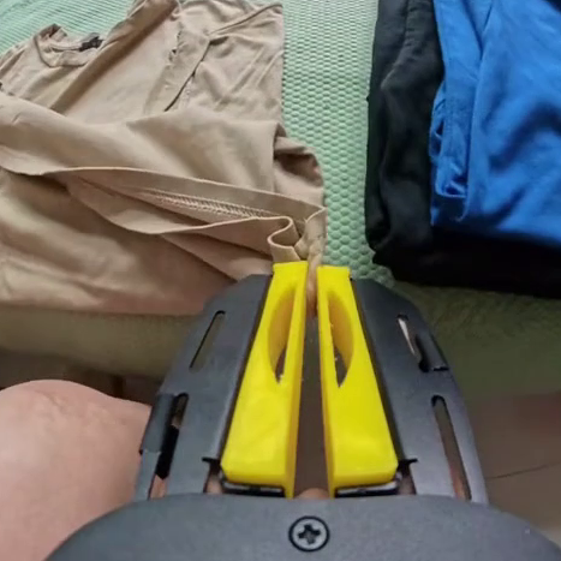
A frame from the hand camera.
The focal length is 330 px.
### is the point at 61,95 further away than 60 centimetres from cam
no

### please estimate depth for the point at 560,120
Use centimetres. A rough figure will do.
16

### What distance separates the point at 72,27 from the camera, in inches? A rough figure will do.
12

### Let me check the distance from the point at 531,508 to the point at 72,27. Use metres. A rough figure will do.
1.23

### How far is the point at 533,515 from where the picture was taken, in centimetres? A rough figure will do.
53

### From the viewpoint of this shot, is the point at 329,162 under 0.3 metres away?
yes

